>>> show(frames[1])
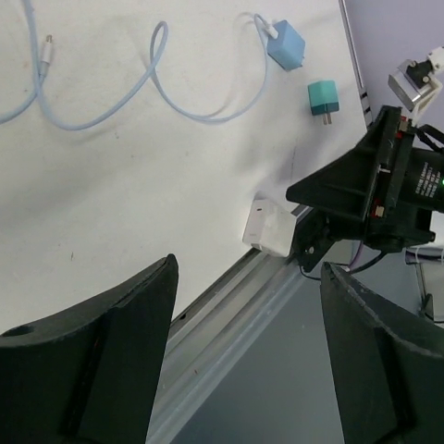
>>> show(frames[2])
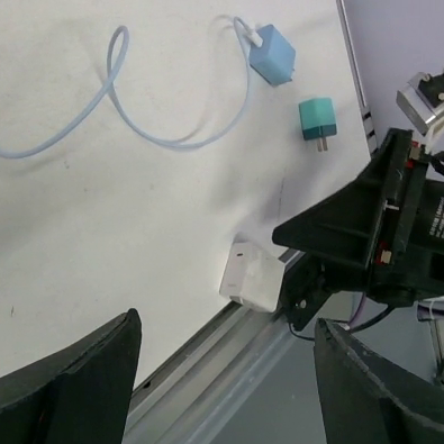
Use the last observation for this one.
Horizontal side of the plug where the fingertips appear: left
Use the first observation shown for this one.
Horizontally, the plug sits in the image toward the right.
